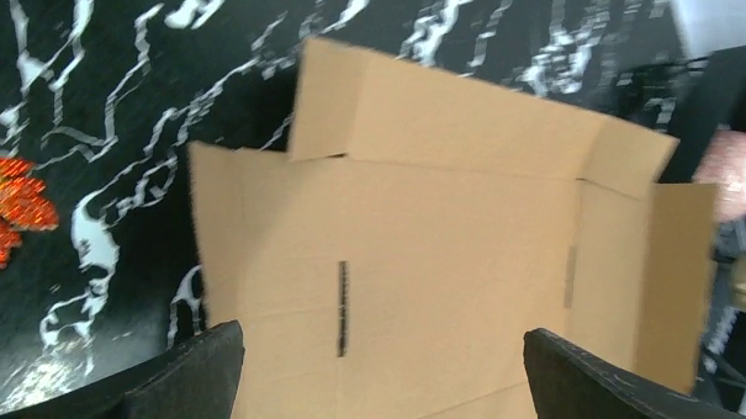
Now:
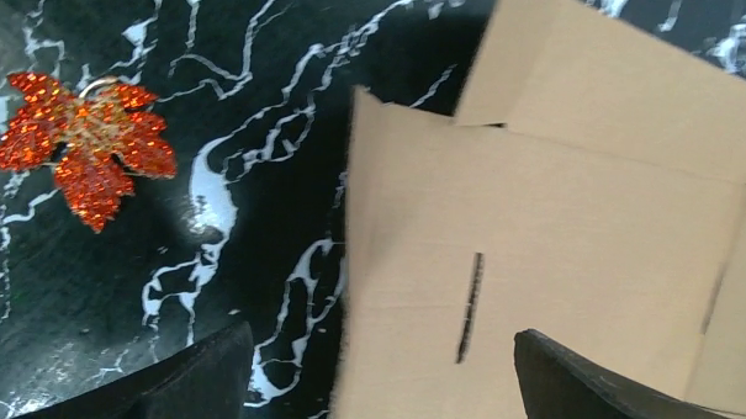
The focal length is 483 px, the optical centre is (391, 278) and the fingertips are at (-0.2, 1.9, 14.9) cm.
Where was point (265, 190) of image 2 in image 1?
[141, 229]
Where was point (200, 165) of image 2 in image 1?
[79, 216]
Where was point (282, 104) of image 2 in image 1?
[146, 159]
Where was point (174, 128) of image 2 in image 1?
[52, 188]
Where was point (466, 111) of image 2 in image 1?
[299, 149]
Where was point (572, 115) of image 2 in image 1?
[405, 140]
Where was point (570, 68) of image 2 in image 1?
[392, 104]
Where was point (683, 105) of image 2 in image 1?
[501, 122]
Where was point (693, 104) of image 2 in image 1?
[509, 120]
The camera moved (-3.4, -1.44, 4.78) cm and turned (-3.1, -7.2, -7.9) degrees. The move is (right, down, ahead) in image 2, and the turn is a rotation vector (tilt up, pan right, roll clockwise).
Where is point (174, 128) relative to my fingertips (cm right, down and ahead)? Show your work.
Match in image 1: (52, 188)
Lens distortion: small, but the point shifts too little to triangulate reliably
Estimated depth ≈ 15.9 cm
Right of the camera = (x - centre x) · depth / focal length = (174 - 391) · 15.9 / 483 = -7.1 cm
Down from the camera = (y - centre y) · depth / focal length = (128 - 278) · 15.9 / 483 = -4.9 cm
Offset = (right, down, depth) - fingertips = (-7.1, -4.9, 15.9) - (-0.2, 1.9, 14.9) = (-6.9, -6.8, 1.0) cm
Is that point where the fingertips would close? no
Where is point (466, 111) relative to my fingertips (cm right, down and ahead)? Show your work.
Match in image 1: (299, 149)
Lens distortion: small
With the camera's turn undone = (299, 149) rotated by (3.1, 7.2, 7.9) degrees = (380, 115)
Parallax in x = 380 - 466 = -86 px
Pixels from centre = 380 - 391 = -11 px
Depth = (focal length · move right - pixels from centre · move ahead) / parallax = (483 · (-3.4) - (-11) · 4.78) / (-86) = (-1642.2 - (-52.58)) / (-86) = -1589.62 / (-86) = 18.5 cm
Right of the camera = (x - centre x) · depth / focal length = (466 - 391) · 18.5 / 483 = 2.9 cm
Down from the camera = (y - centre y) · depth / focal length = (111 - 278) · 18.5 / 483 = -6.4 cm
Offset = (right, down, depth) - fingertips = (2.9, -6.4, 18.5) - (-0.2, 1.9, 14.9) = (3.1, -8.3, 3.6) cm
Is that point where the fingertips would close? no
